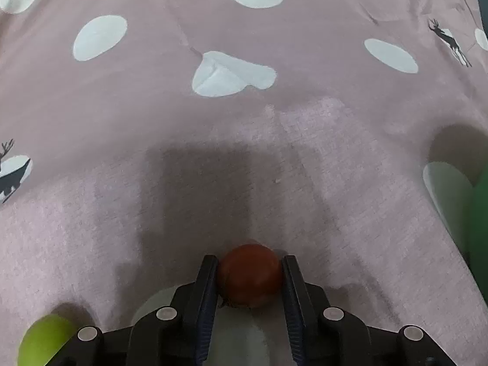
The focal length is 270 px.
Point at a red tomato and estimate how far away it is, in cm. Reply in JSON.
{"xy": [251, 280], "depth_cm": 10.3}
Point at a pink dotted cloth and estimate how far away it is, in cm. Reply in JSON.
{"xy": [210, 27], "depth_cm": 23.8}
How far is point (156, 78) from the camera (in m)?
0.197
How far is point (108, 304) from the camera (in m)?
0.110
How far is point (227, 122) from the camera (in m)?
0.136
